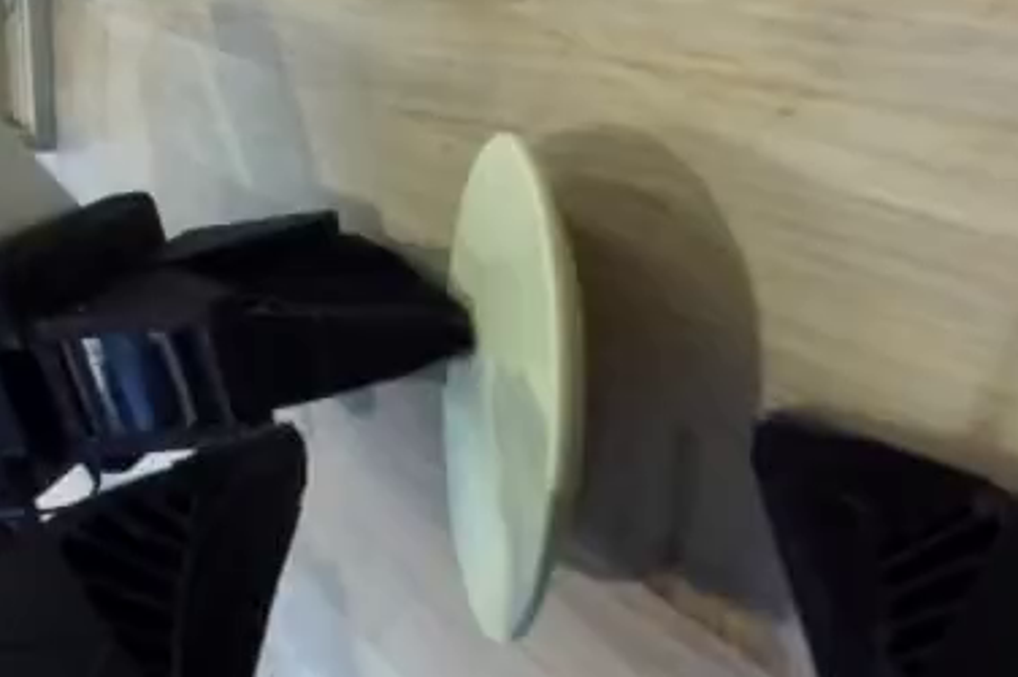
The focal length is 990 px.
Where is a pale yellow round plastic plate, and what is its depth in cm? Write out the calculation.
Position in the image: (515, 385)
Edge pixels: (513, 136), (513, 637)
Size in the image = 637 - 136 = 501 px
Physical size ≈ 10.3 cm
Depth = focal length · physical size / size in the image = 990 · 10.3 / 501 = 20.4 cm
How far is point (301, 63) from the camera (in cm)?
32.3
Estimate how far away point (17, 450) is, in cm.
24.4
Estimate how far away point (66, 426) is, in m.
0.251
